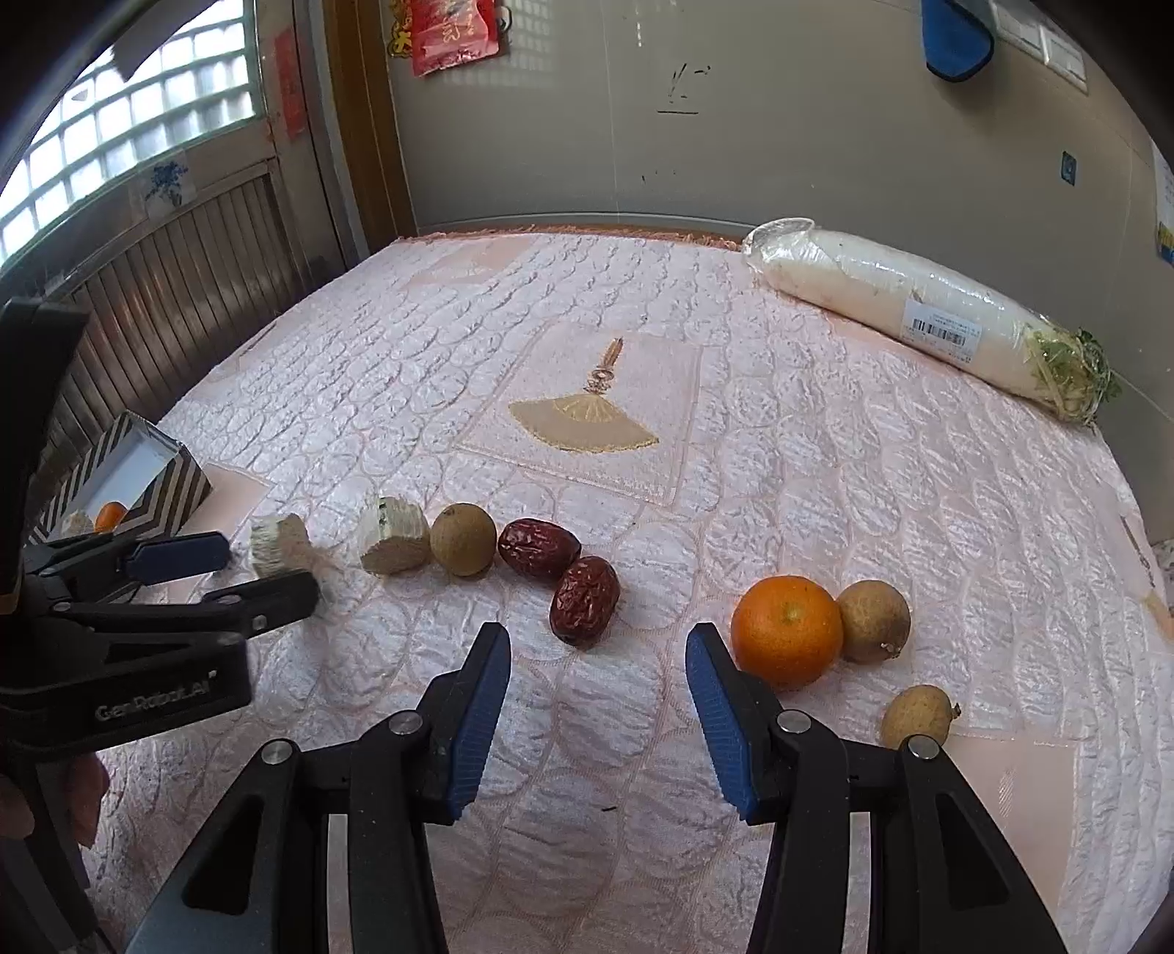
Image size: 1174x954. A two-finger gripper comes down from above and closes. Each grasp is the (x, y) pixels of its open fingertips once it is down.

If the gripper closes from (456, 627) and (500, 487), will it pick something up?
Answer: Yes

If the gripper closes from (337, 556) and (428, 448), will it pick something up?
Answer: No

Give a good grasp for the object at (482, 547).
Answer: [[463, 610], [517, 507]]

